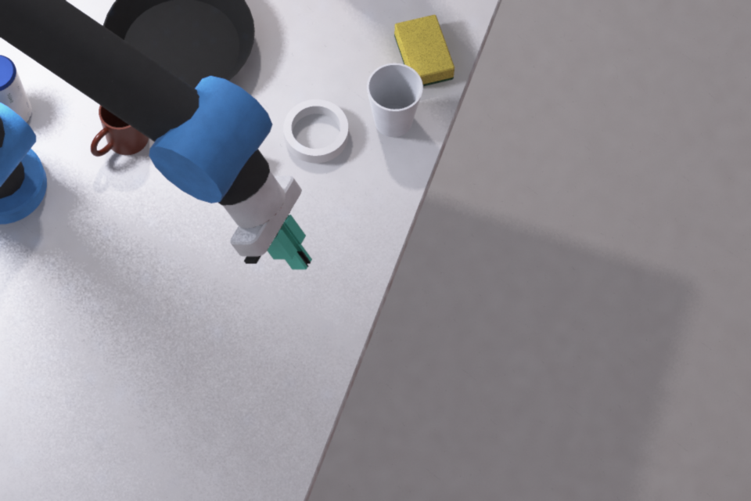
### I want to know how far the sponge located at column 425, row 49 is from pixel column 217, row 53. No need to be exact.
1 foot

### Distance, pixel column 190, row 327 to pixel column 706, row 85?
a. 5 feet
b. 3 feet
a

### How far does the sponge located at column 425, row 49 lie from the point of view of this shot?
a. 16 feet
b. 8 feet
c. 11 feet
b

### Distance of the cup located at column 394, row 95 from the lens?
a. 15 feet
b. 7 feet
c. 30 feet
b

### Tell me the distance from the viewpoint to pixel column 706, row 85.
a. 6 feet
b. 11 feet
b

